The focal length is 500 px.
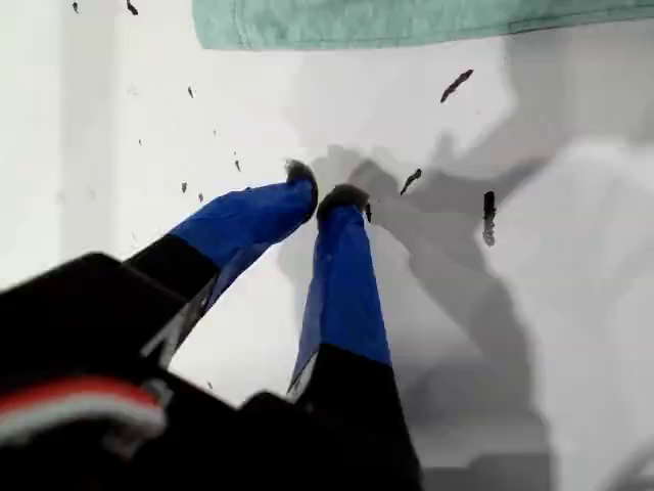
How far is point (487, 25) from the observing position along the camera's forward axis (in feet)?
0.442

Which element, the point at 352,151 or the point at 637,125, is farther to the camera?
the point at 352,151

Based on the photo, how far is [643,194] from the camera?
4.79 inches

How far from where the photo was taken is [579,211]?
13.0 cm

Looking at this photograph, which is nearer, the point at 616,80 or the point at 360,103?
the point at 616,80

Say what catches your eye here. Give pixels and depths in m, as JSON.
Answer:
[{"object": "bench", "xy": [572, 256], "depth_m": 0.136}]

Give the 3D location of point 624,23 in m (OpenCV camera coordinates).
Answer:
(0.071, -0.053, 0.119)

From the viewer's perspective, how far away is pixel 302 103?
172 mm

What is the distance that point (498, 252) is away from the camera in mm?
145

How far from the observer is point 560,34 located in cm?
12.6

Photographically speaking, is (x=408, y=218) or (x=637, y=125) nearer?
(x=637, y=125)

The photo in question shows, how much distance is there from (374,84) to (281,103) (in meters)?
0.036

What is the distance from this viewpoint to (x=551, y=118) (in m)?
0.129

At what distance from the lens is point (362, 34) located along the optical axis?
0.155 meters

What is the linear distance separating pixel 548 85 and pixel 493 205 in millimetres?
34

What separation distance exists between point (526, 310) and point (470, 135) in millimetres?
53

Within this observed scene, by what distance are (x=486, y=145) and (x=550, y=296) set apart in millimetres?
46

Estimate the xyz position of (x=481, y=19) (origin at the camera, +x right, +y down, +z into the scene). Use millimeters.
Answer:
(42, -60, 134)
